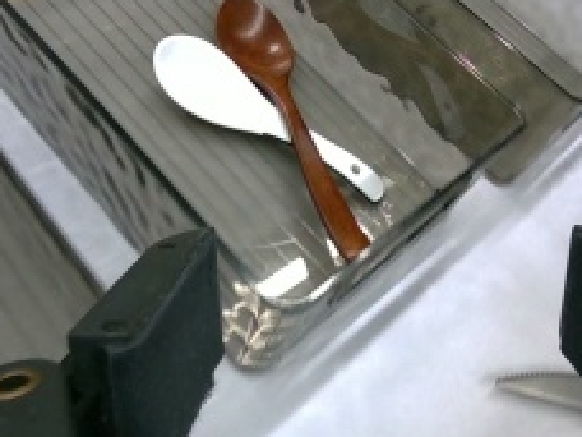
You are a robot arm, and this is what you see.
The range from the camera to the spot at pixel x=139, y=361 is 6.8 centimetres.
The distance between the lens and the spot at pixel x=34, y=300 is 23.2 centimetres.
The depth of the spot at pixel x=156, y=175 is 19.1 centimetres.
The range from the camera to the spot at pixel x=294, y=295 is 25.7 centimetres.
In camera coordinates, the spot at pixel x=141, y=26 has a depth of 32.3 centimetres.
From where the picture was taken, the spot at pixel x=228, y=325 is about 21.3 centimetres away.
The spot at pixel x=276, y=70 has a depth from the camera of 30.5 centimetres.
